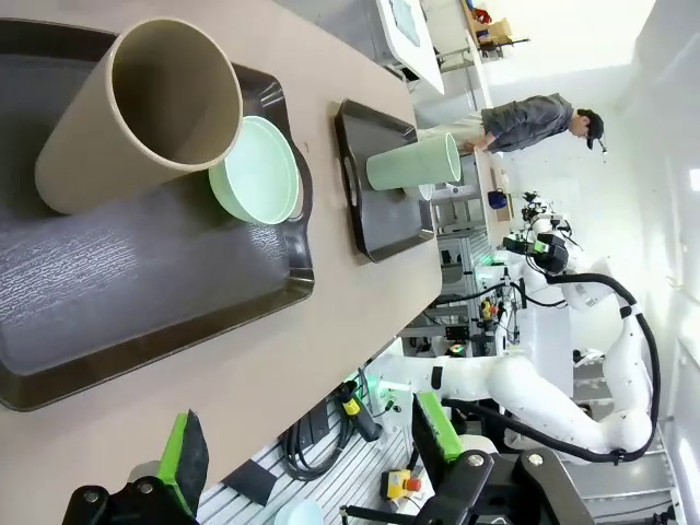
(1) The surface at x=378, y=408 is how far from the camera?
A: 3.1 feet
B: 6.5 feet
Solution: A
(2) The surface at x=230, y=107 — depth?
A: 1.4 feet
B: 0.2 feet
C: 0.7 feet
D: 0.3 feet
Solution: C
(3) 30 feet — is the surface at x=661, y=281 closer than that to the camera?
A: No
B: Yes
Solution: B
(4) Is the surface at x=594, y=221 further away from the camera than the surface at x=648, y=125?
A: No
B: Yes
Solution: B
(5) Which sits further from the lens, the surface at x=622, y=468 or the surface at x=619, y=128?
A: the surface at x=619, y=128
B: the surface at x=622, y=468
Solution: A
